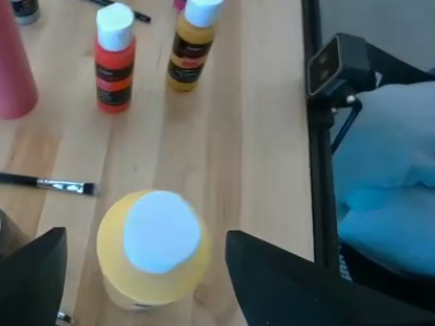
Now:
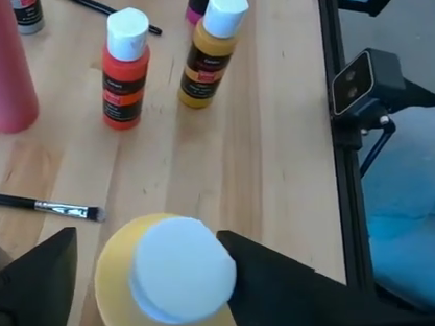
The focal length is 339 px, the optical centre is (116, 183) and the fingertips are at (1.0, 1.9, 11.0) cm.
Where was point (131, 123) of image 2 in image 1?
[123, 107]
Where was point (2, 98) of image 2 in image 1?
[5, 87]
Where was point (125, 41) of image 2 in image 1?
[113, 34]
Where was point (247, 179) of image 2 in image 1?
[228, 156]
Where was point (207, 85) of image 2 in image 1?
[191, 70]
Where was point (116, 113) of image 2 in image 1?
[108, 98]
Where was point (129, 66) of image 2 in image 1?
[118, 55]
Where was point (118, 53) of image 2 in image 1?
[107, 44]
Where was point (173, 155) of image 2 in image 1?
[161, 135]
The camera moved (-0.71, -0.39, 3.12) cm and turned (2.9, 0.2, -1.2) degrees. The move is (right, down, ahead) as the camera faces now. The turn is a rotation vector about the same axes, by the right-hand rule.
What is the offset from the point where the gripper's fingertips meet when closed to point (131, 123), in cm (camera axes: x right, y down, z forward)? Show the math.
Match in image 1: (123, 107)
Lens distortion: small
Corrected for the turn = (123, 107) rotated by (-2.9, -0.2, 1.2) degrees = (123, 125)
Shift in x = 123 − 131 = -8 px, too small to triangulate
Depth ≈ 29.1 cm
Right of the camera = (x − centre x) × depth ÷ focal length = (131 − 116) × 29.1 ÷ 339 = 1.3 cm
Down from the camera = (y − centre y) × depth ÷ focal length = (123 − 183) × 29.1 ÷ 339 = -5.2 cm
From the fingertips = (right, down, depth) − fingertips = (1.3, -5.2, 29.1) − (1.0, 1.9, 11.0) = (0.3, -7.1, 18.1) cm
Would the fingertips close on that exact spot? no
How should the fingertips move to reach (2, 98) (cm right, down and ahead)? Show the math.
Match in image 1: (5, 87)
Lens distortion: small
Corrected for the turn = (5, 87) rotated by (-2.9, -0.2, 1.2) degrees = (7, 103)
Shift in x = 7 − 2 = 5 px, too small to triangulate
Depth ≈ 25.3 cm
Right of the camera = (x − centre x) × depth ÷ focal length = (2 − 116) × 25.3 ÷ 339 = -8.5 cm
Down from the camera = (y − centre y) × depth ÷ focal length = (98 − 183) × 25.3 ÷ 339 = -6.3 cm
From the fingertips = (right, down, depth) − fingertips = (-8.5, -6.3, 25.3) − (1.0, 1.9, 11.0) = (-9.5, -8.2, 14.3) cm
Would the fingertips close on that exact spot? no
